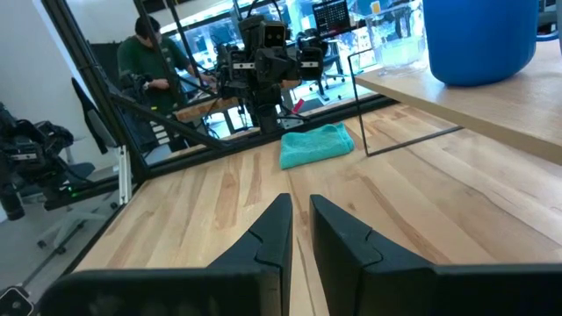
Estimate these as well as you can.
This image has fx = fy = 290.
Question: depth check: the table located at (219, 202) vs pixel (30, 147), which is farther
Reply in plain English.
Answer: Of the table located at (219, 202) and pixel (30, 147), the camera is farther from pixel (30, 147).

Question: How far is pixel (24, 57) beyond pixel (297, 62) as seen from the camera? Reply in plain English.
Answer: The depth gap between pixel (297, 62) and the farther pixel (24, 57) is 2.897 metres.

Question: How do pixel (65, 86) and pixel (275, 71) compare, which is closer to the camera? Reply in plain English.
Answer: In this photo, of pixel (65, 86) and pixel (275, 71), the one closer to the camera is pixel (275, 71).

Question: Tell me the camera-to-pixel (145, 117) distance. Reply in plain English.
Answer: The range from the camera to pixel (145, 117) is 0.693 metres.

